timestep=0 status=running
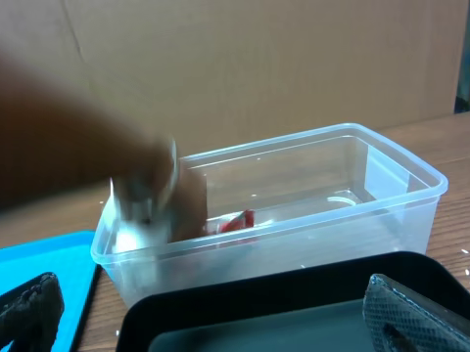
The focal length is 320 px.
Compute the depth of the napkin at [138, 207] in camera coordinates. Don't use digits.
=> twenty-seven centimetres
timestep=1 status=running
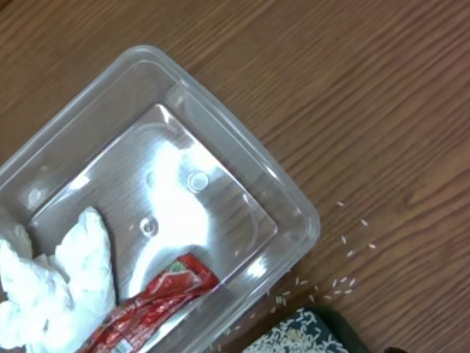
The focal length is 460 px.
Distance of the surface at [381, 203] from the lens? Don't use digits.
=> forty-three centimetres
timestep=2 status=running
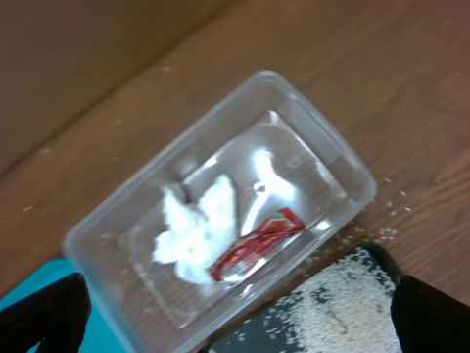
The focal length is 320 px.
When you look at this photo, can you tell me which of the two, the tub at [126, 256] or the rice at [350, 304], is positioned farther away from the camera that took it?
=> the tub
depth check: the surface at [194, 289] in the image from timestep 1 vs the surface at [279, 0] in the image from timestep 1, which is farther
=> the surface at [279, 0] in the image from timestep 1
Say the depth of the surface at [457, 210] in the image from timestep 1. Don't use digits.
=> forty-three centimetres
